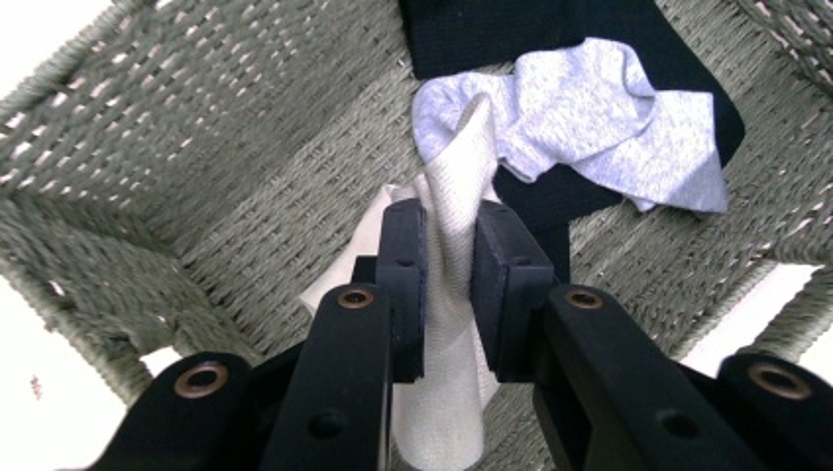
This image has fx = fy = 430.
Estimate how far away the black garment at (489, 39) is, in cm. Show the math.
Real size: about 10.5 cm
Endpoints: (409, 39), (582, 39)
Size in pixels = 582 - 409 = 173 px
Depth = focal length * real size / size in pixels = 430 * 10.5 / 173 = 26.1 cm
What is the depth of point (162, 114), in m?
0.21
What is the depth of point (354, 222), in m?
0.26
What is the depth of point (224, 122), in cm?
25.0
